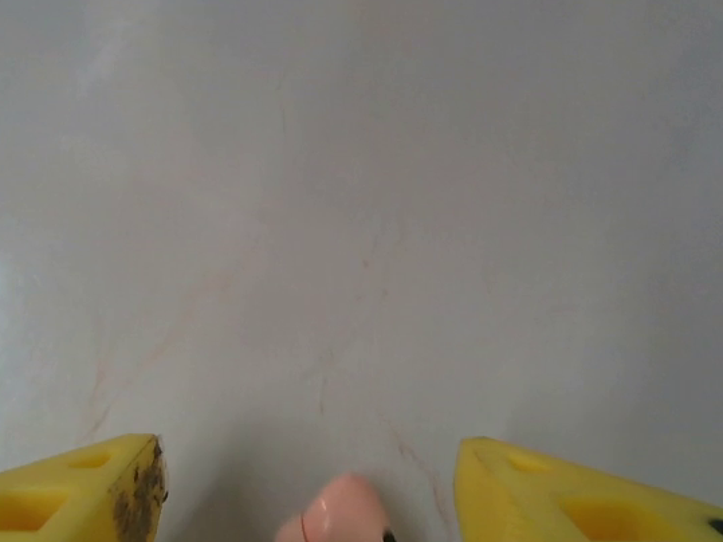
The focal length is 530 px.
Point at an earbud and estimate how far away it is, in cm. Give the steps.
Location: (341, 534)
Opposite edges: (278, 533), (392, 533)
Apparent size = 392 − 278 = 114 px
Physical size ≈ 2.2 cm
Depth = focal length × physical size ÷ apparent size = 530 × 2.2 ÷ 114 = 10.2 cm
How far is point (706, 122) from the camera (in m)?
0.15
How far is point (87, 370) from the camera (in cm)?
11.2
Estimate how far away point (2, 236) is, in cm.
12.1
